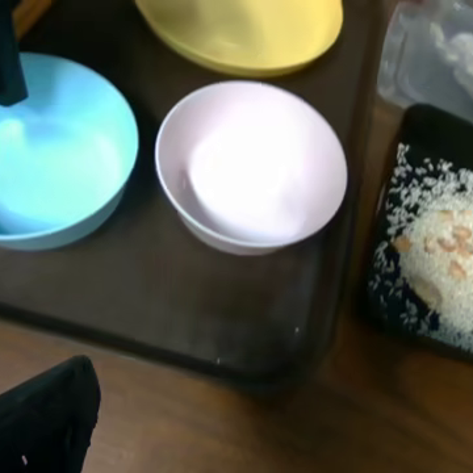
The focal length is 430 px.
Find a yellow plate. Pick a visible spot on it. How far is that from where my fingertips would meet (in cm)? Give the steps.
Where the fingertips would meet: at (298, 390), depth ≈ 9.5 cm
Yellow plate: at (252, 38), depth ≈ 36.7 cm
Ahead = object depth − fingertip depth = 36.7 − 9.5 = 27.2 cm
Right of the fingertips ≈ -4.0 cm
Down from the fingertips ≈ -20.4 cm
Total distance = √(ahead² + right² + down²) = √(27.2² + (-4.0)² + (-20.4)²) = 34.2 cm
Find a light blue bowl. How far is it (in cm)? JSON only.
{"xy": [7, 172], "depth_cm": 26.5}
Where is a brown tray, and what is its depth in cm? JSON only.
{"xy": [214, 313], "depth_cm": 26.8}
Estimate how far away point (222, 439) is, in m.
0.24
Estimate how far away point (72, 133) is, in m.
0.28
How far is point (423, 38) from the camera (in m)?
0.42
